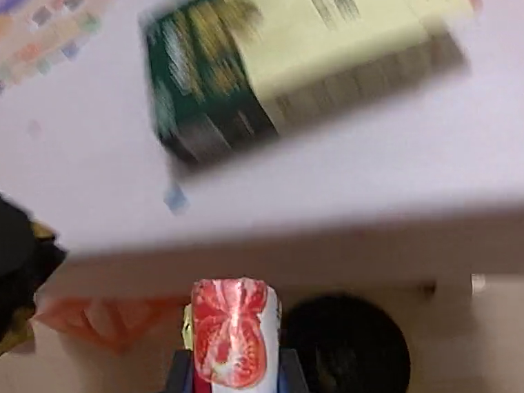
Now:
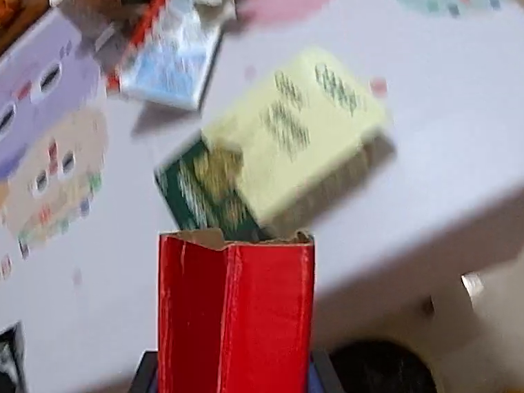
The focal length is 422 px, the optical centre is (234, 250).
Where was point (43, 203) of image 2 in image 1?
[31, 40]
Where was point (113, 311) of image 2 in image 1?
[56, 174]
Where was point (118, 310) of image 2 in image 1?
[61, 175]
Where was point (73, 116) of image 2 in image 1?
out of view
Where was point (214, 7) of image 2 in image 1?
out of view
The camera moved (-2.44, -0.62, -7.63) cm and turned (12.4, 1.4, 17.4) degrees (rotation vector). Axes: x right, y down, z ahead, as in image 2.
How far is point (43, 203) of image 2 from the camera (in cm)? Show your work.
Match in image 1: (31, 40)
Lens distortion: too large to triangulate
Depth ~ 41.4 cm
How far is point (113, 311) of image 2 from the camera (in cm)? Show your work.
Match in image 1: (56, 174)
Lens distortion: too large to triangulate
Depth ~ 32.2 cm
